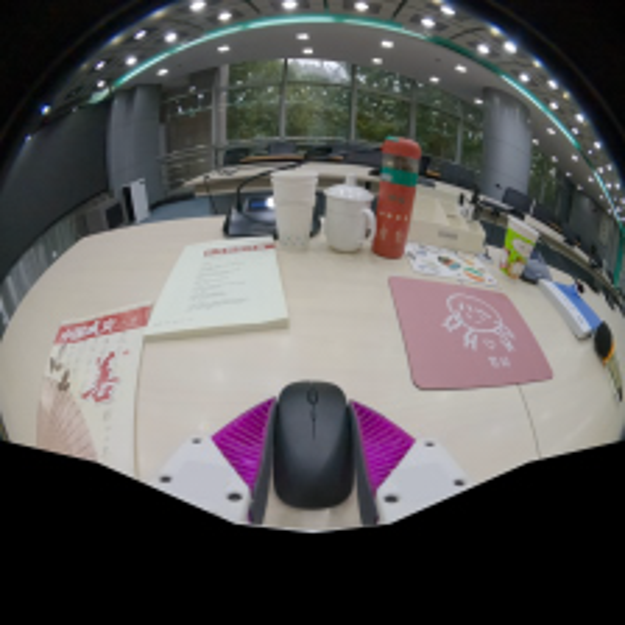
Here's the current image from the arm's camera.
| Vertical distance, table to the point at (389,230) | 56 millimetres. |
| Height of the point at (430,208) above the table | 74 millimetres. |
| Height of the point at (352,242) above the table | 25 millimetres. |
